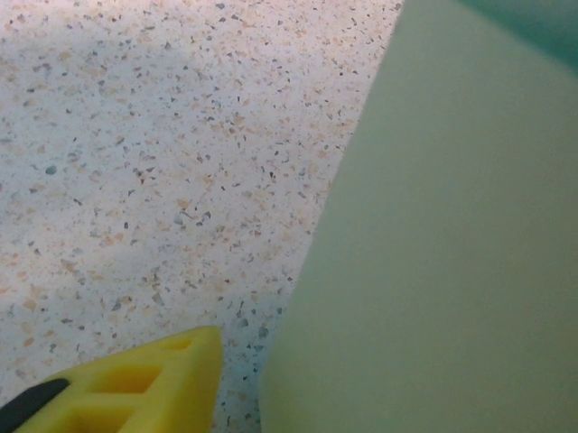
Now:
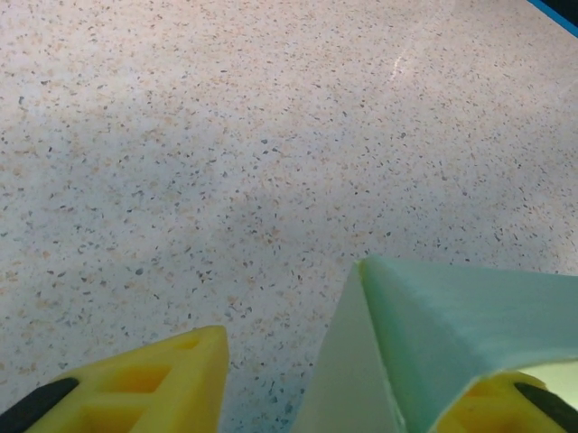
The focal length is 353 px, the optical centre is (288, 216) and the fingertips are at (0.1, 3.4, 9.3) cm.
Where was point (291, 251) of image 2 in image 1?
[260, 142]
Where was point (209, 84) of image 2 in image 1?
out of view
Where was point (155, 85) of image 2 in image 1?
out of view
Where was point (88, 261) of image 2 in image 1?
out of view
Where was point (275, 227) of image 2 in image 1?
[239, 114]
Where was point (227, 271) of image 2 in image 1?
[175, 169]
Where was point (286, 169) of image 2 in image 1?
[251, 41]
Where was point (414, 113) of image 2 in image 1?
out of view
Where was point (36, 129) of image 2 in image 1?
out of view
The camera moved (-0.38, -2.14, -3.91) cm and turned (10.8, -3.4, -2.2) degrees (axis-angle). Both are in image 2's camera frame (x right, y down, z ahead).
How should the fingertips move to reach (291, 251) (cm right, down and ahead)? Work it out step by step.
Match in image 1: (260, 142)
Lens distortion: small
Corrected for the turn = (260, 142) rotated by (-10.8, 3.4, 2.2) degrees = (283, 209)
Disparity in y = 209 - 251 = -42 px
Pixels from centre = 209 - 216 = -7 px
Depth = (focal length × move down - pixels from centre × move ahead) / disparity = (353 × (-2.14) - (-7) × (-3.91)) / (-42) = (-755.42 - 27.37) / (-42) = -782.79 / (-42) = 18.6 cm
Right of the camera = (x - centre x) × depth / focal length = (291 - 288) × 18.6 / 353 = 0.2 cm
Down from the camera = (y - centre y) × depth / focal length = (251 - 216) × 18.6 / 353 = 1.8 cm
From the fingertips = (right, down, depth) - fingertips = (0.2, 1.8, 18.6) - (0.1, 3.4, 9.3) = (0.1, -1.6, 9.3) cm
Between the fingers? no
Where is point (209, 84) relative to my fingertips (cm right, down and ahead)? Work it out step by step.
Match in image 1: out of view, so can't triangulate
Depth by eye ≈ 24.1 cm
Right of the camera = (x - centre x) × depth / focal length = (209 - 288) × 24.1 / 353 = -5.4 cm
Down from the camera = (y - centre y) × depth / focal length = (84 - 216) × 24.1 / 353 = -9.0 cm
From the fingertips = (right, down, depth) - fingertips = (-5.4, -9.0, 24.1) - (0.1, 3.4, 9.3) = (-5.5, -12.4, 14.8) cm
Between the fingers? no
